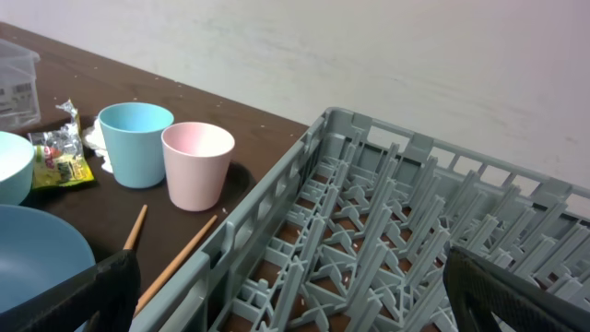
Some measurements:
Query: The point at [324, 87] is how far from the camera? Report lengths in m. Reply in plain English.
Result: Along the camera's viewing axis, the point at [324, 87] is 0.591 metres out.
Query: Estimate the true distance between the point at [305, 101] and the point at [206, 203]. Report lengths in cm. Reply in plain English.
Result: The segment joining the point at [305, 101] and the point at [206, 203] has a length of 35.0 centimetres.
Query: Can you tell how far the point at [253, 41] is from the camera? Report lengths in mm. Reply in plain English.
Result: The point at [253, 41] appears at a camera distance of 598 millimetres.
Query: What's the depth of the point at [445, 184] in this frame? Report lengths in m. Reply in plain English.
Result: Along the camera's viewing axis, the point at [445, 184] is 0.428 metres out.
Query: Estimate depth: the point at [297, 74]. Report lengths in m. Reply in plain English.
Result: The z-distance from the camera to the point at [297, 74] is 0.598 metres.
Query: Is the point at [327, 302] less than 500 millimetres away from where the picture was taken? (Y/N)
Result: Y
